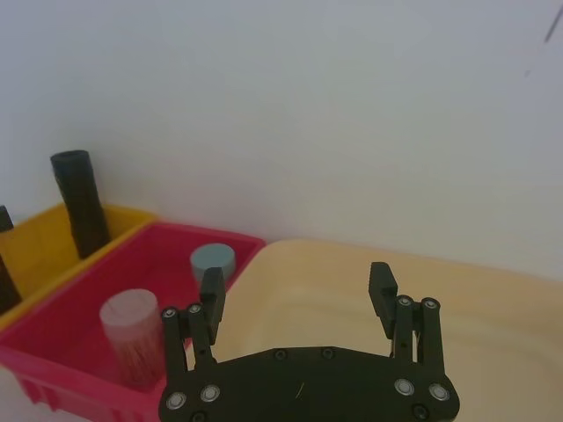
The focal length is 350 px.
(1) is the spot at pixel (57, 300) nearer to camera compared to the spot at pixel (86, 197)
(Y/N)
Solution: Y
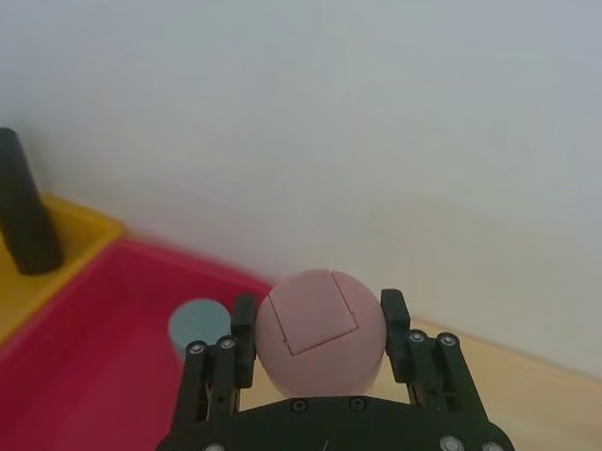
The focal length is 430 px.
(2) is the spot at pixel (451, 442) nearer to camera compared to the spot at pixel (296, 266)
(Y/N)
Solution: Y
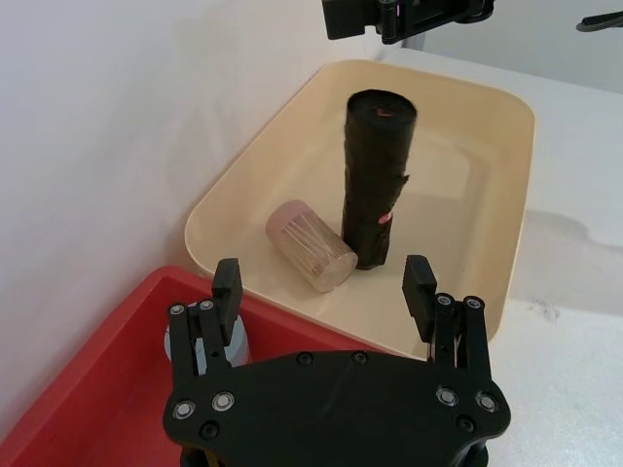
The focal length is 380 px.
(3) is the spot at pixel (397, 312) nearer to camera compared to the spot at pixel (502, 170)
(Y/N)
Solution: Y
